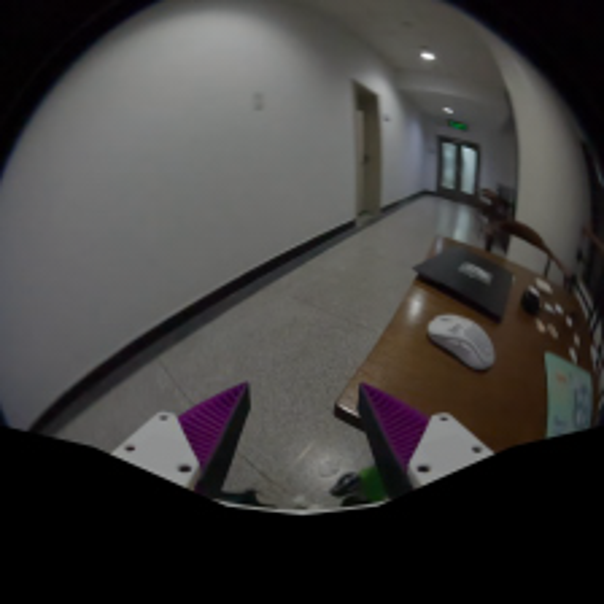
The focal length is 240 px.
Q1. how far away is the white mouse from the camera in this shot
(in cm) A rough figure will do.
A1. 27 centimeters

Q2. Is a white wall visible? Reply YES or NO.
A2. YES

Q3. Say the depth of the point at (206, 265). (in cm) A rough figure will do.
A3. 156 centimeters

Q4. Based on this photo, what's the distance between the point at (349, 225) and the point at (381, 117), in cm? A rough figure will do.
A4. 196 centimeters

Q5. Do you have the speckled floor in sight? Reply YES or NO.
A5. YES

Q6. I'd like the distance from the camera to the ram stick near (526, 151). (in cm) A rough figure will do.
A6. No ram stick in this image

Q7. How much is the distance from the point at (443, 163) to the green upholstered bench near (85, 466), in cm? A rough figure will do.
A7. No green upholstered bench in this image

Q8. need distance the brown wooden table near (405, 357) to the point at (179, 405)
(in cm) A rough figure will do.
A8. 116 centimeters

